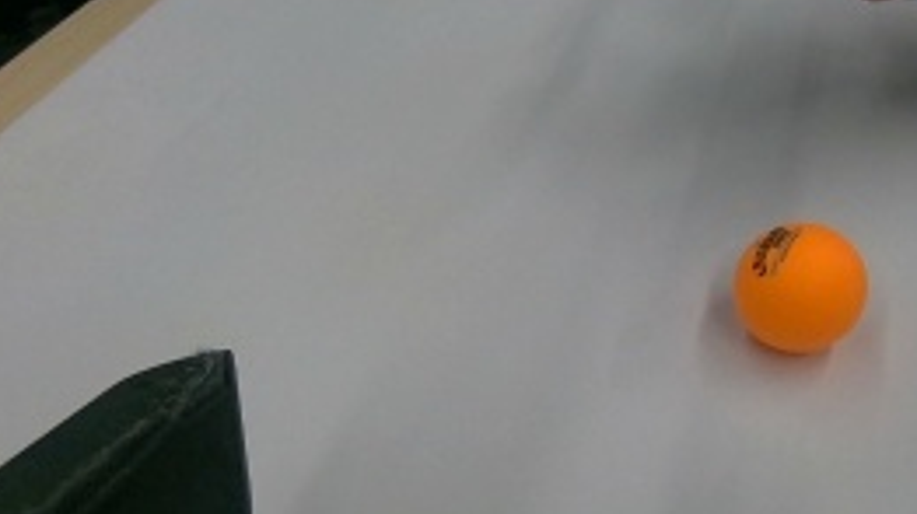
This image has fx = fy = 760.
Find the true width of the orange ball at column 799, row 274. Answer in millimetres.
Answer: 39 millimetres
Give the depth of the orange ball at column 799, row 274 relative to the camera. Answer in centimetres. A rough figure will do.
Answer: 22 centimetres
